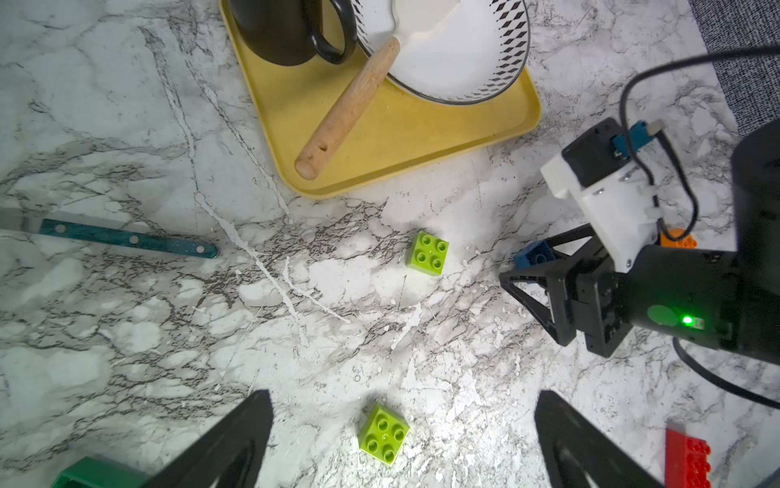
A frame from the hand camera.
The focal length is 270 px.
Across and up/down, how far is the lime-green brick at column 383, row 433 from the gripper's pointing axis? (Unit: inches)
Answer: Move 0.5in left and 5.4in down.
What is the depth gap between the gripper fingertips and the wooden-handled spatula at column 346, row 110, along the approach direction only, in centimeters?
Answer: Looks like 12.5cm.
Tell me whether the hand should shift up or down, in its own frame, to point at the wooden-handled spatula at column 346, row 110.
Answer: You'd move up.
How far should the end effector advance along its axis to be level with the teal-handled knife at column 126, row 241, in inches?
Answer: Approximately 4.9in.
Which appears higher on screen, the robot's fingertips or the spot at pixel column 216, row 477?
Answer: The robot's fingertips are higher in the 2D image.
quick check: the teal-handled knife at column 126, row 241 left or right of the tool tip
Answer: I'm going with left.
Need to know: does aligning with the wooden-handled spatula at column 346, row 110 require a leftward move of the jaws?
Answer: Yes
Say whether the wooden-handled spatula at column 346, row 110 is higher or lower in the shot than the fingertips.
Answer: In the shot, the wooden-handled spatula at column 346, row 110 appears higher than the fingertips.
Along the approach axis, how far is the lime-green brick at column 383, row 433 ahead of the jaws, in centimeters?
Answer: Close to 7.2cm.
